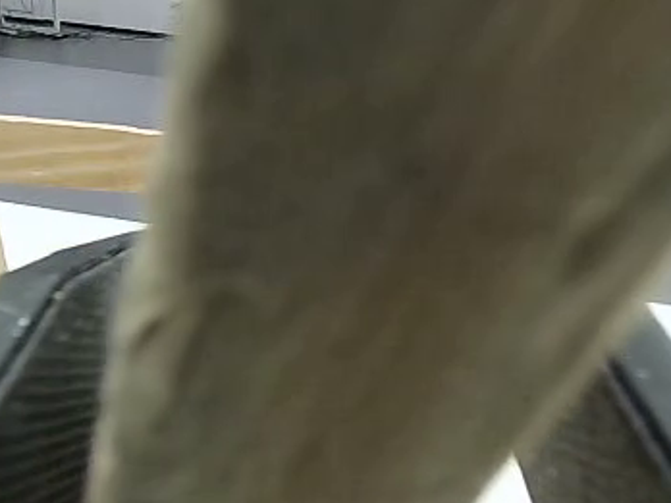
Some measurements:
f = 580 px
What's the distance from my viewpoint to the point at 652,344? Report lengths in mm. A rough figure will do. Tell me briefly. Looks like 70 mm.
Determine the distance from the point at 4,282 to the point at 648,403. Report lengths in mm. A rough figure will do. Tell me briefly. The distance is about 75 mm.
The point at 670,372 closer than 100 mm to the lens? yes
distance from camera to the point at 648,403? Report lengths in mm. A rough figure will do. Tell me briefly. About 63 mm.
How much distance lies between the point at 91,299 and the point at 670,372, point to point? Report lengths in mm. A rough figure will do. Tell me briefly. approx 67 mm
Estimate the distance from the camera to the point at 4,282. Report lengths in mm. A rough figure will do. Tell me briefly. It's 72 mm away.
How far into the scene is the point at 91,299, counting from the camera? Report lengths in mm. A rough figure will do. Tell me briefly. 72 mm, roughly.
